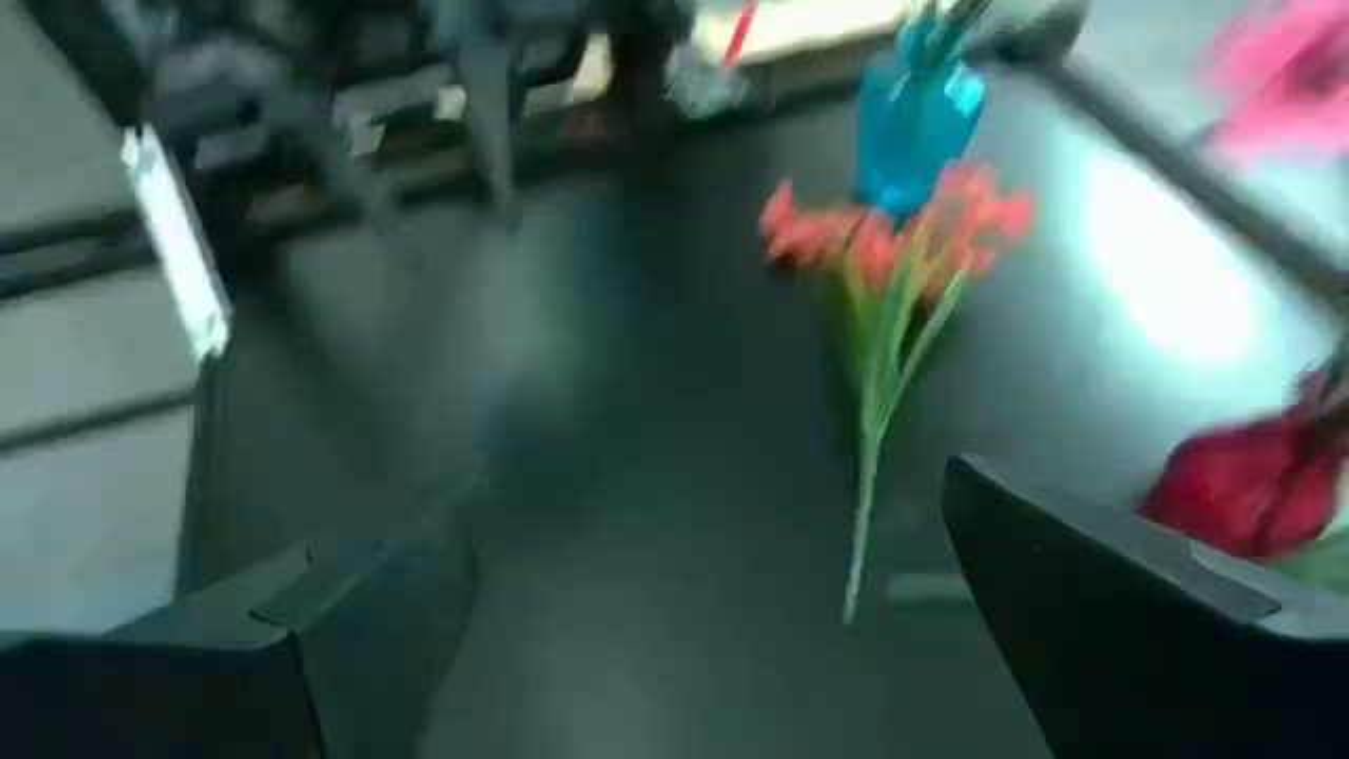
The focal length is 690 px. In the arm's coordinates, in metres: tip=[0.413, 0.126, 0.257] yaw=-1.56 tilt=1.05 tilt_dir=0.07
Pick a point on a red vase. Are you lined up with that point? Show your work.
Red vase: pixel (1244, 483)
Spot straight below the gripper: below the image
Error right in the image ~ 0.255 m
Error up in the image ~ 0.118 m
Image right, in the arm's axes = (cos(yaw), sin(yaw)) = (cos(-1.56), sin(-1.56)) = (0.011, -1.000)
Image up, in the arm's axes = (-sin(yaw), cos(yaw)) = (1.000, 0.011)
Move = error right * image right + error up * image up = 0.255 * (0.011, -1.000) + 0.118 * (1.000, 0.011) = (0.121, -0.254) m
New position = tip + move = (0.413, 0.126) + (0.121, -0.254) = (0.534, -0.128) m
Length of the move = sqrt(0.121**2 + (-0.254)**2) = 0.281 m
Lined up (within 0.02 m)? 0.281 >= 0.02, so no
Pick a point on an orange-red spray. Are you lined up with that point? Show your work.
Orange-red spray: pixel (896, 285)
Spot straight below the gripper: below the image
Error right in the image ~ 0.116 m
Error up in the image ~ 0.276 m
Image right, in the arm's axes = (cos(yaw), sin(yaw)) = (cos(-1.56), sin(-1.56)) = (0.011, -1.000)
Image up, in the arm's axes = (-sin(yaw), cos(yaw)) = (1.000, 0.011)
Move = error right * image right + error up * image up = 0.116 * (0.011, -1.000) + 0.276 * (1.000, 0.011) = (0.277, -0.113) m
New position = tip + move = (0.413, 0.126) + (0.277, -0.113) = (0.690, 0.013) m
Length of the move = sqrt(0.277**2 + (-0.113)**2) = 0.299 m
Lined up (within 0.02 m)? 0.299 >= 0.02, so no
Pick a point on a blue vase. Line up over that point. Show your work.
Blue vase: pixel (922, 114)
Spot straight below the gripper: below the image
Error right in the image ~ 0.145 m
Error up in the image ~ 0.378 m
Image right, in the arm's axes = (cos(yaw), sin(yaw)) = (cos(-1.56), sin(-1.56)) = (0.011, -1.000)
Image up, in the arm's axes = (-sin(yaw), cos(yaw)) = (1.000, 0.011)
Move = error right * image right + error up * image up = 0.145 * (0.011, -1.000) + 0.378 * (1.000, 0.011) = (0.380, -0.141) m
New position = tip + move = (0.413, 0.126) + (0.380, -0.141) = (0.793, -0.015) m
Length of the move = sqrt(0.380**2 + (-0.141)**2) = 0.405 m
Lined up before moving (within 0.02 m)? 0.405 >= 0.02, so no
